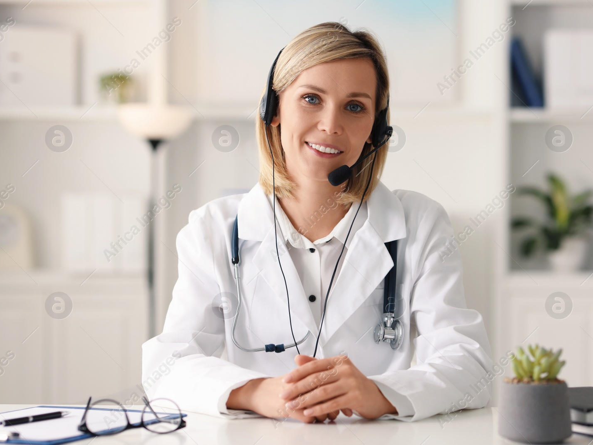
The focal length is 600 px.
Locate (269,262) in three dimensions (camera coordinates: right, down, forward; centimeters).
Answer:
(-7, 10, 154)

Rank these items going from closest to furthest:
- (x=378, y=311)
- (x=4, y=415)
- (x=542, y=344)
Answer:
(x=4, y=415) < (x=378, y=311) < (x=542, y=344)

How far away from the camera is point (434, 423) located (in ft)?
3.46

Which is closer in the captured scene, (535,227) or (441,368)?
(441,368)

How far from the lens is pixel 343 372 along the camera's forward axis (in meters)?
1.10

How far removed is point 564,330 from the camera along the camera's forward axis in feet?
8.58

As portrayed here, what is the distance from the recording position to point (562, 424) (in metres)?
0.88

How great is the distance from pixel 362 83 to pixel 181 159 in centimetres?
160

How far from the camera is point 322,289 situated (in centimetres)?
154

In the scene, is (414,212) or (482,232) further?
(482,232)

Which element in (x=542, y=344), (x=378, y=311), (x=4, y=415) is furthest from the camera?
(x=542, y=344)

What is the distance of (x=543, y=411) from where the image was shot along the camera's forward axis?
34.2 inches

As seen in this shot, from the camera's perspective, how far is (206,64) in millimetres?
2916

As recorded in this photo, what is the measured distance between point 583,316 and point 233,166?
1.75 meters

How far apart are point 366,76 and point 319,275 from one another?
530 millimetres

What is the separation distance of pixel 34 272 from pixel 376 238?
1972 mm

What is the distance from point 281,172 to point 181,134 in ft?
4.56

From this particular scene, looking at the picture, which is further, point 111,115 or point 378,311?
point 111,115

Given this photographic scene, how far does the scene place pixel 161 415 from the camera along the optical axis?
107 cm

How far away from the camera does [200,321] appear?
148 cm

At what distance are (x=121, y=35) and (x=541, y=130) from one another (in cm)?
210

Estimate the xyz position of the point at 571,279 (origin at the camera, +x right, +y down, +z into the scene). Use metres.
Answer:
(1.21, 0.25, 2.62)

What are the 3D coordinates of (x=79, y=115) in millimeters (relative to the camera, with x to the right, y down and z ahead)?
(-1016, -502, 2829)
